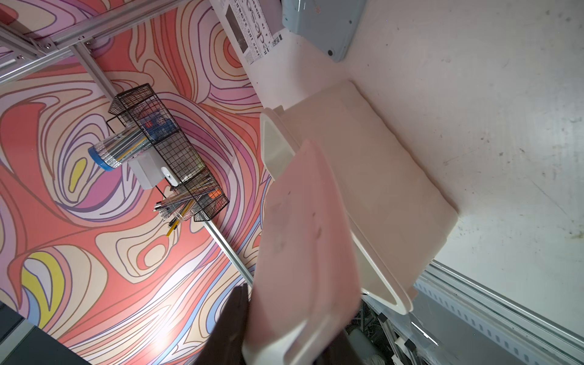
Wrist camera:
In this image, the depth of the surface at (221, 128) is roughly 71.8cm.
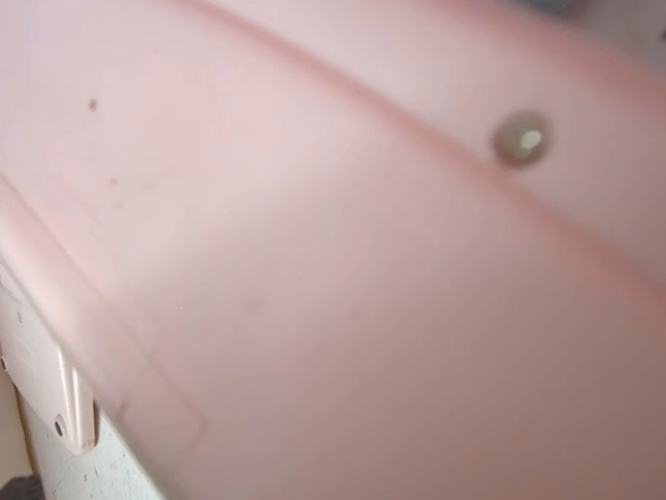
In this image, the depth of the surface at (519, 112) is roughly 4.9cm.
